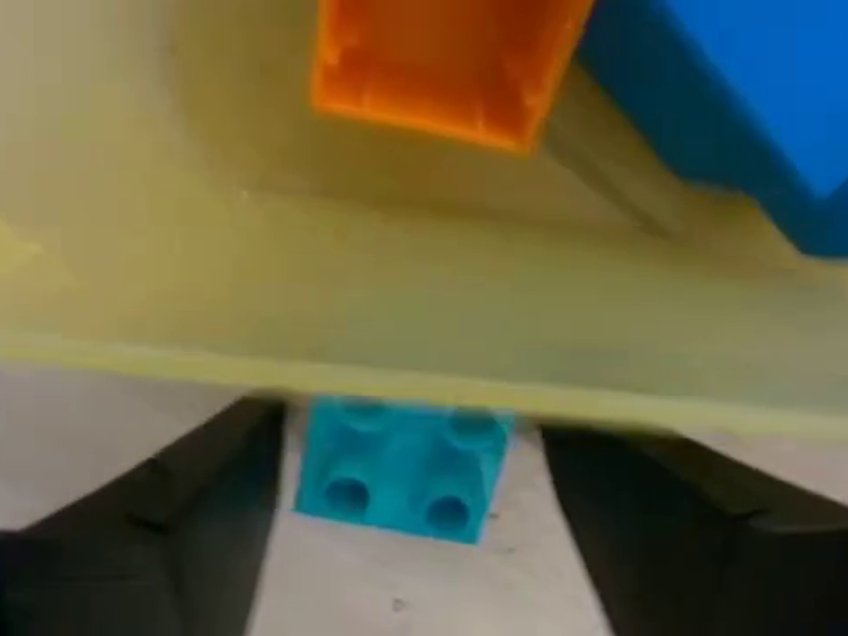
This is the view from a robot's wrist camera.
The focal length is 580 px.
What gripper opening do I need for the blue block at <401, 461>?
=> Roughly 3.1 centimetres
Measure the straight-line distance from the blue block at <401, 461> to the yellow bin at <96, 205>.
=> Roughly 6.7 centimetres
Guess how far the yellow bin is from the lens.
=> Roughly 9.8 centimetres
